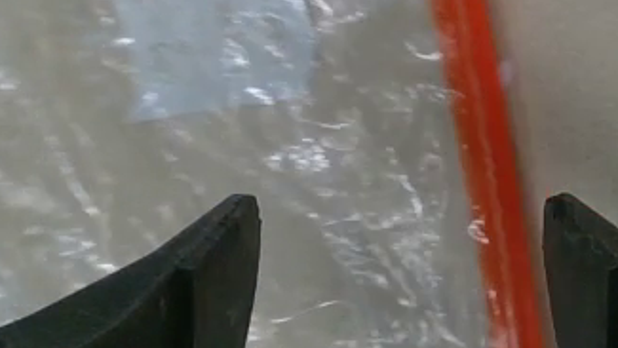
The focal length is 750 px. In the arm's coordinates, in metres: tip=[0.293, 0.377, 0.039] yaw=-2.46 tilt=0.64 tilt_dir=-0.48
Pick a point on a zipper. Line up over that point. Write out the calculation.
Zipper: pixel (470, 103)
Going straight down, the gripper lands at: (432, 168)
Gap right in the picture ≈ 0.009 m
Gap up in the picture ≈ 0.016 m
Picture right, in the arm's axes = (cos(yaw), sin(yaw)) = (cos(-2.46), sin(-2.46)) = (-0.777, -0.630)
Picture up, in the arm's axes = (-sin(yaw), cos(yaw)) = (0.630, -0.777)
Move = gap right · picture right + gap up · picture up = 0.009 · (-0.777, -0.630) + 0.016 · (0.630, -0.777) = (0.003, -0.018) m
Goal = tip + move = (0.293, 0.377) + (0.003, -0.018) = (0.296, 0.359) m
Distance to move = √(0.003² + (-0.018)²) = 0.018 m
Lined up before moving (within 0.02 m)? 0.018 < 0.02, so yes
